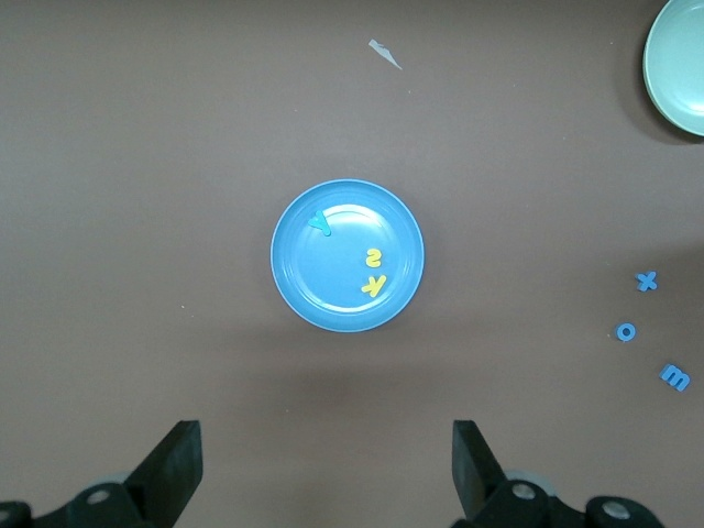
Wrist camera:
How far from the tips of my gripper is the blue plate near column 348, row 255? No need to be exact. 16 in
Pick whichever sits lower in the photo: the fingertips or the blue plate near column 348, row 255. the fingertips
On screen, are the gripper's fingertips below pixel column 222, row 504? no
